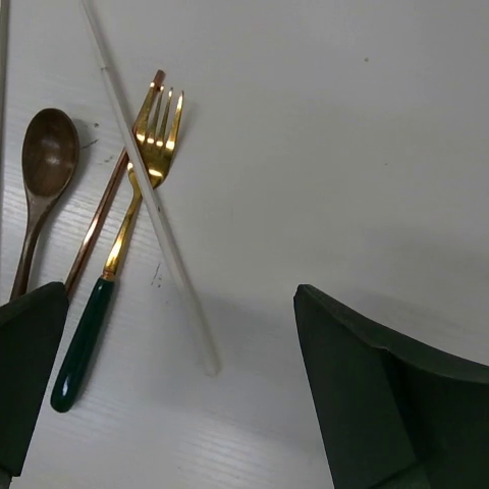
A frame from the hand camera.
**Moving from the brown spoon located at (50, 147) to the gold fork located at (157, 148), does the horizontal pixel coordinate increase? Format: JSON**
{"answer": "yes"}

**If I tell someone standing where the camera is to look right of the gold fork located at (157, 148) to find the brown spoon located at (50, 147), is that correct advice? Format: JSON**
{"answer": "no"}

